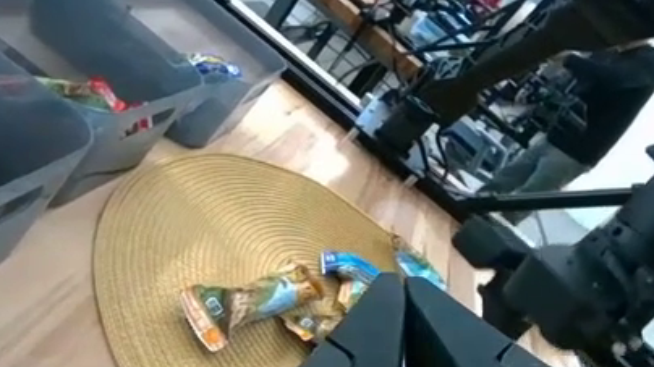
How far from the surface at 522,362 is the surface at 512,251, in inches? Format: JSON
=> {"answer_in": 11.6}
camera to the surface at 112,201 distance pls
Report lengths in inches. Format: JSON
=> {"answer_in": 14.4}
is the surface at 522,362 more distant from the lens than the surface at 481,261
Format: JSON
=> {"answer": false}
Roughly how much farther back than the surface at 441,351 is the surface at 164,293, in inches? Format: JSON
=> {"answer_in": 10.1}
